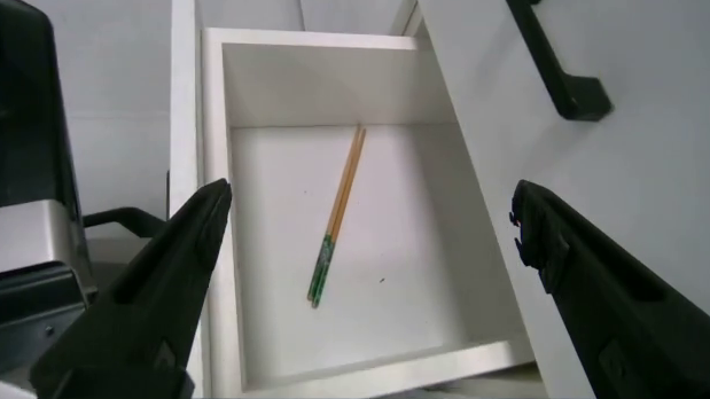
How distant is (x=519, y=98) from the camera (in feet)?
0.809

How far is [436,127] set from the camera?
0.520 m

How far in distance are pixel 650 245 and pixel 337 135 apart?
36.5 cm

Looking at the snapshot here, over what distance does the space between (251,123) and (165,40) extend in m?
0.695

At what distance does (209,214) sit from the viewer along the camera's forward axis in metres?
0.102

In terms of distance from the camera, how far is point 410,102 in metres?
0.474

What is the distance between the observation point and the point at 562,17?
208 millimetres

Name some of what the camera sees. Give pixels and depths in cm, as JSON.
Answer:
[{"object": "open drawer", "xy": [280, 247], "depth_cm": 41.6}]

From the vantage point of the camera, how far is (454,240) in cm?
45.6

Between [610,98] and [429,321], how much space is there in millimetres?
296

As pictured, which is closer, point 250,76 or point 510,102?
point 510,102

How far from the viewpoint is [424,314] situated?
41.4 centimetres

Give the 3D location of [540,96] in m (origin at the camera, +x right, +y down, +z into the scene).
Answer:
(0.112, -0.062, 0.228)

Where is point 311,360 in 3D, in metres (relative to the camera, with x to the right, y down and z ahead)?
(-0.045, 0.163, 0.376)

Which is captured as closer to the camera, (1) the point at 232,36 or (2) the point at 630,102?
(2) the point at 630,102

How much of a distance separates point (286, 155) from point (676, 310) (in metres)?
0.424

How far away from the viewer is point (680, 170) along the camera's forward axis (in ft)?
0.519

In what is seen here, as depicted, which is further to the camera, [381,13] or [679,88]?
[381,13]
